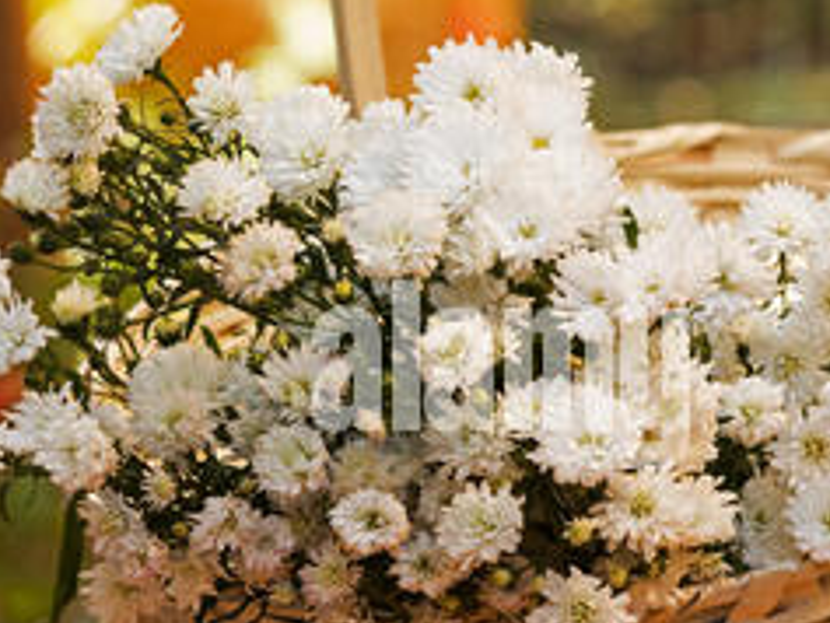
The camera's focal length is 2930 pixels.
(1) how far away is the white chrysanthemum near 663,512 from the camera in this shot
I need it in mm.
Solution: 705
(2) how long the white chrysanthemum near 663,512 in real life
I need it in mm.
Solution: 34
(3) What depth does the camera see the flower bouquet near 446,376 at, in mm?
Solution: 693
